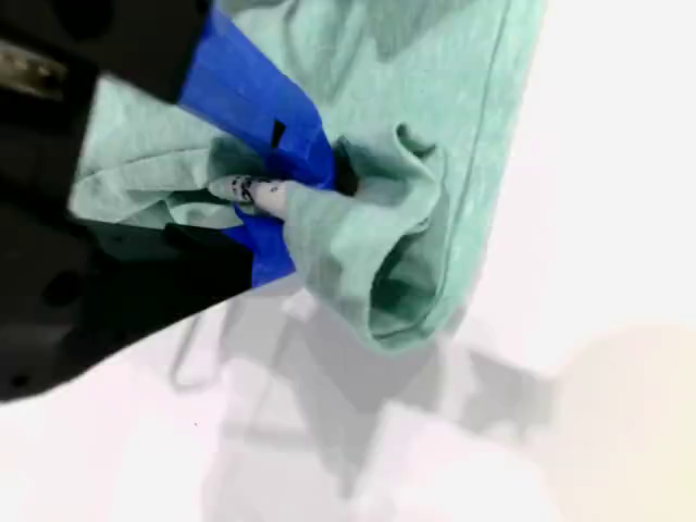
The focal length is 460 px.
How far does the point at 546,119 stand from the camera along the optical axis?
12.3 centimetres

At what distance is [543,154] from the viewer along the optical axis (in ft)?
0.403

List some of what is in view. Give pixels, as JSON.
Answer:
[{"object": "tshirt", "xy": [435, 88]}]

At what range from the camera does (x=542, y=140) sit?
12.3cm
